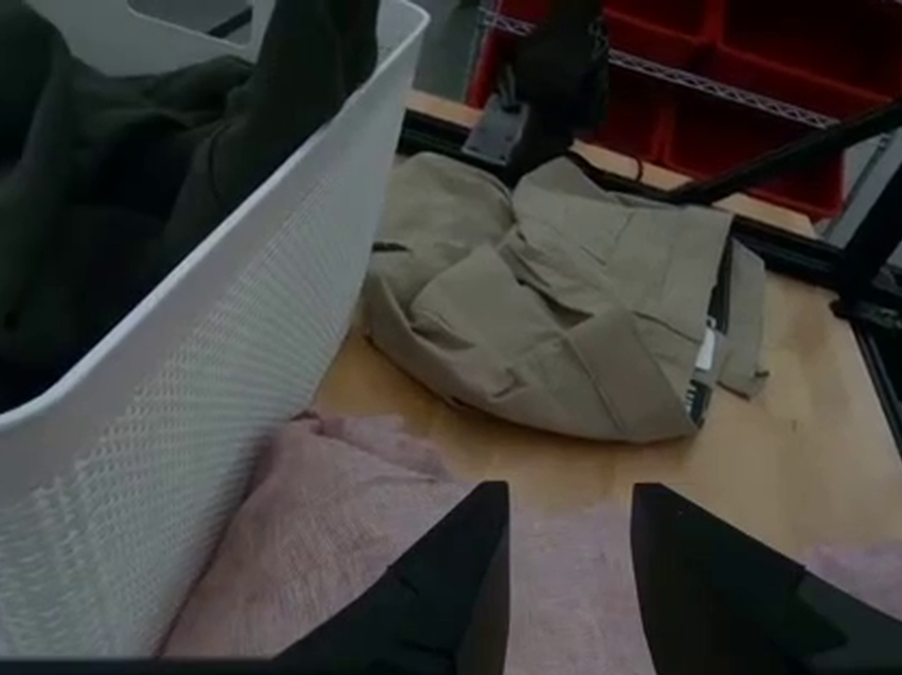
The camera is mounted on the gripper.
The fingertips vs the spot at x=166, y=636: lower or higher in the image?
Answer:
Higher
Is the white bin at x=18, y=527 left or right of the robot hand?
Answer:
Left
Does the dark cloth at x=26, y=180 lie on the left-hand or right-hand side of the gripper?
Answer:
Left
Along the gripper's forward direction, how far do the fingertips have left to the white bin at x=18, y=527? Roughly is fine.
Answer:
4 cm
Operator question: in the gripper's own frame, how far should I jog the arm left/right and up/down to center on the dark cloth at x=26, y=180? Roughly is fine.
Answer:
19 cm left / 4 cm up
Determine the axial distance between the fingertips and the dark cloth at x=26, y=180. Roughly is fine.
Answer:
17 cm
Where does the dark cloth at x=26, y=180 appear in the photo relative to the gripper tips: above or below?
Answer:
Above
